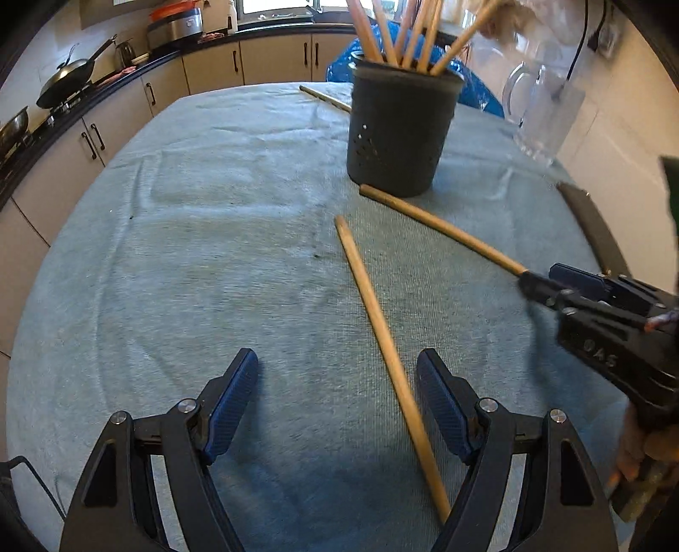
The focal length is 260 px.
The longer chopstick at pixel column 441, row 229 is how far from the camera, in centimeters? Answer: 17.6 cm.
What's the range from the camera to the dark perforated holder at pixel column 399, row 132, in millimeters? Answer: 146 mm.
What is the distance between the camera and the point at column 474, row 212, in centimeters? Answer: 19.3 cm.
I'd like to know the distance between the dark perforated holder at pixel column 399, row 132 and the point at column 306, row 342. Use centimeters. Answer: 14.1 cm.
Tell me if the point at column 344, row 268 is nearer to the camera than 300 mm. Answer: Yes.
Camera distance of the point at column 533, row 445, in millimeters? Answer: 53 mm.
